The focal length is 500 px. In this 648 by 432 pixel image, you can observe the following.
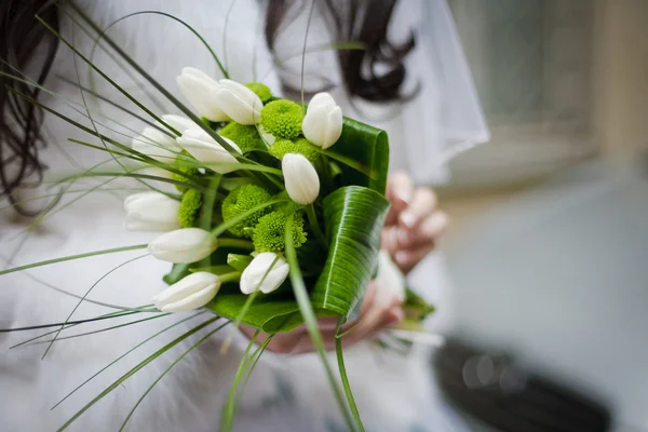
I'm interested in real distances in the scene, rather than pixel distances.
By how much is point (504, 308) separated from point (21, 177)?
1155 millimetres

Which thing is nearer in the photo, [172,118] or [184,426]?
[172,118]

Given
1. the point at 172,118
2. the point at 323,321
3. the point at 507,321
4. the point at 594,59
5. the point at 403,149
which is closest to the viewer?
the point at 172,118

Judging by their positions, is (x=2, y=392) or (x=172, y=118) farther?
(x=2, y=392)

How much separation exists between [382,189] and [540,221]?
3.89ft

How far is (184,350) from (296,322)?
150 millimetres

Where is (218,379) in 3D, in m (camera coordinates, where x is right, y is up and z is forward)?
(-0.10, -0.15, 0.46)

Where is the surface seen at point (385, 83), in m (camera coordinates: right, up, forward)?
(0.08, 0.18, 0.68)

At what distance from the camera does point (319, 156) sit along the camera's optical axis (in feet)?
1.16

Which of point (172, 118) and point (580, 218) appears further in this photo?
point (580, 218)

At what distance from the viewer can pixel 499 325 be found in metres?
1.23

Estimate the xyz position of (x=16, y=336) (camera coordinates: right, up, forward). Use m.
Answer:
(-0.24, -0.10, 0.40)

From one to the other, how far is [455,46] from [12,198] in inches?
23.2

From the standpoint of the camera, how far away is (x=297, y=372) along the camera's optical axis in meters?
0.54

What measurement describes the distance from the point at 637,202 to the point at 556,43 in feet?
2.42

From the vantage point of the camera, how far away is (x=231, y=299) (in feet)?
1.12

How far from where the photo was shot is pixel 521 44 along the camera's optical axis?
1.78 metres

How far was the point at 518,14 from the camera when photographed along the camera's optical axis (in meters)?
1.74

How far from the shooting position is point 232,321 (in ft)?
1.14

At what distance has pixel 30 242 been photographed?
0.42 meters

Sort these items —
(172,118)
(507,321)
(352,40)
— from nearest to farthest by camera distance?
(172,118)
(352,40)
(507,321)

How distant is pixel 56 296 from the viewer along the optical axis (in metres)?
0.40

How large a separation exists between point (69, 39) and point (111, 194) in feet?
0.45
